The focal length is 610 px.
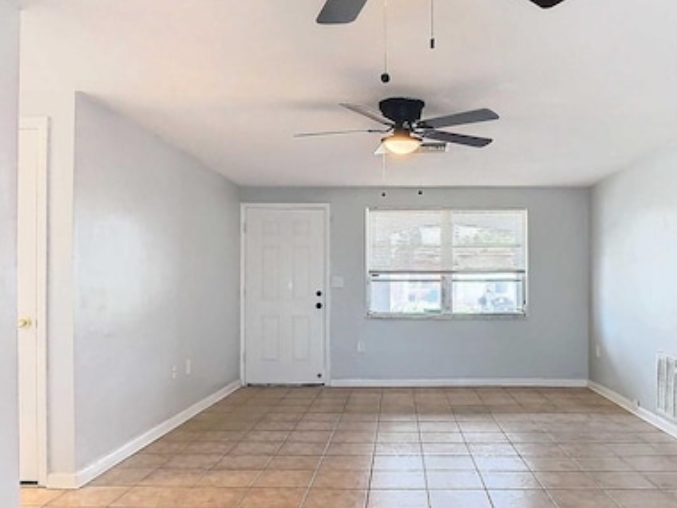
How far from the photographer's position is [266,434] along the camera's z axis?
4.65 metres

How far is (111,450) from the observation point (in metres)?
3.87

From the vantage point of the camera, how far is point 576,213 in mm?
6621

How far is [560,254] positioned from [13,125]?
5537 millimetres

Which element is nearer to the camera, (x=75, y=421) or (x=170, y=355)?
(x=75, y=421)

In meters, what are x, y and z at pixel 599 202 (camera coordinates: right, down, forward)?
(2.78, -0.55, 6.26)

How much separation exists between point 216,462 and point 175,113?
7.32ft

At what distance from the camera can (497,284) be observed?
22.1ft

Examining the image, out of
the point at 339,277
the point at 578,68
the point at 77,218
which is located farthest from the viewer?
the point at 339,277

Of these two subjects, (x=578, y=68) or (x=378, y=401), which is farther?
(x=378, y=401)

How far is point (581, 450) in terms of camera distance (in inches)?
157

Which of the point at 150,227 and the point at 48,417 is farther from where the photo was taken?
the point at 150,227

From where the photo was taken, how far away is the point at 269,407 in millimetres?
5670

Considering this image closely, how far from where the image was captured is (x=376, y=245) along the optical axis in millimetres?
6862

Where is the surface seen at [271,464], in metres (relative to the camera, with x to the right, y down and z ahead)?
(-0.42, 1.34, 3.84)

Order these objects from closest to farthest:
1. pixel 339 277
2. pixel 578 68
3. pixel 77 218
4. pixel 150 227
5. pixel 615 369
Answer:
pixel 578 68 → pixel 77 218 → pixel 150 227 → pixel 615 369 → pixel 339 277

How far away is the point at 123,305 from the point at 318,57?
7.08ft

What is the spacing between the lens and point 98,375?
12.3 feet

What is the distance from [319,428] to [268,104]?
8.28 feet

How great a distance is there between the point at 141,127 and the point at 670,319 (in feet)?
13.5

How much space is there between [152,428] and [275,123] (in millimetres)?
2349

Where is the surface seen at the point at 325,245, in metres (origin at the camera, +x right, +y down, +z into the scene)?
(-0.13, -0.09, 6.85)

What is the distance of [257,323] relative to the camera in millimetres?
6872
